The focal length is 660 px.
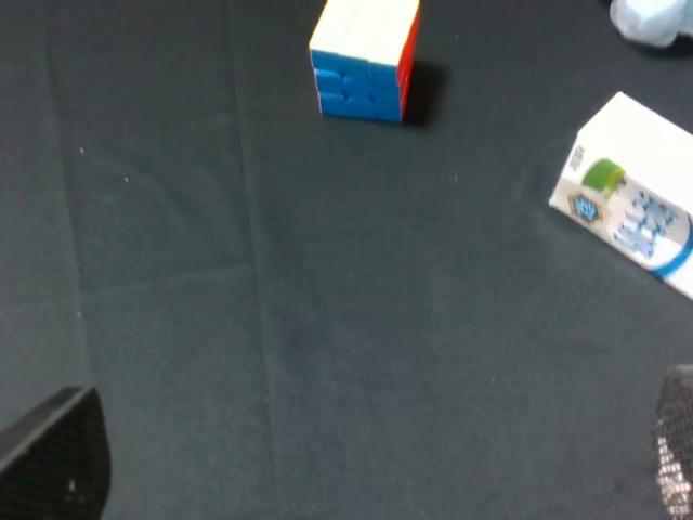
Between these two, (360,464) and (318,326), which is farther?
(318,326)

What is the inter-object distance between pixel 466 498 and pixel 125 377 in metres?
0.187

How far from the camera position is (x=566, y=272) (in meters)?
0.377

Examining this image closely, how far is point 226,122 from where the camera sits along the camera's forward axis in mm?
440

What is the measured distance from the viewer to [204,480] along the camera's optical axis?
32.8cm

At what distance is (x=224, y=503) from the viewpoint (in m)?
0.323

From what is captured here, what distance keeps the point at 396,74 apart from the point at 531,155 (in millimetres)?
100

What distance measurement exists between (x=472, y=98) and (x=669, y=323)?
0.188 metres

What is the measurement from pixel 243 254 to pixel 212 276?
0.022 m

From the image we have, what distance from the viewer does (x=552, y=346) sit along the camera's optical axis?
13.99 inches

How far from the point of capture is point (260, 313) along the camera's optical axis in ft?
1.218

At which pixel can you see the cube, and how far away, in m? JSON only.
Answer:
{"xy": [365, 60], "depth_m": 0.397}

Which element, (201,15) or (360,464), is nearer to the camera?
(360,464)

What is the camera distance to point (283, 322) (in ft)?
1.208

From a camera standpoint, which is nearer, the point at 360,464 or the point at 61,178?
the point at 360,464

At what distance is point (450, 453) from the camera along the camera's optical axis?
0.330 m

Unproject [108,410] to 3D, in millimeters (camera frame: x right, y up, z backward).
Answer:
(-124, -80, -348)

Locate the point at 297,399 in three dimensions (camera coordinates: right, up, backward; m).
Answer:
(-0.026, -0.075, -0.346)
